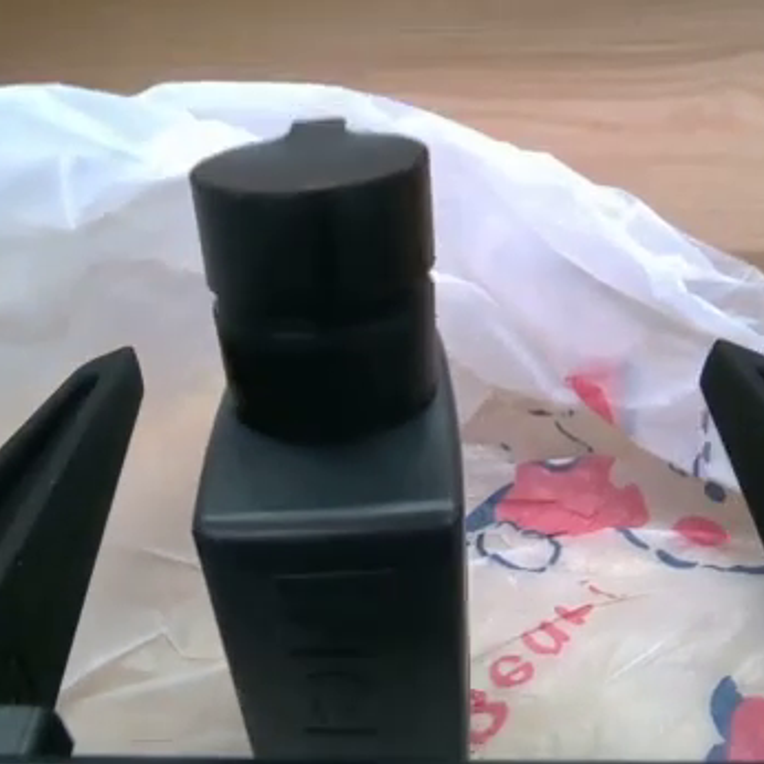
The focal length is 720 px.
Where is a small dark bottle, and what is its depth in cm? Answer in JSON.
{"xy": [330, 544], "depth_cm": 8.6}
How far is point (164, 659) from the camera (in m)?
0.19
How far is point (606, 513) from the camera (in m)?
0.23
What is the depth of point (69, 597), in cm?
9.1
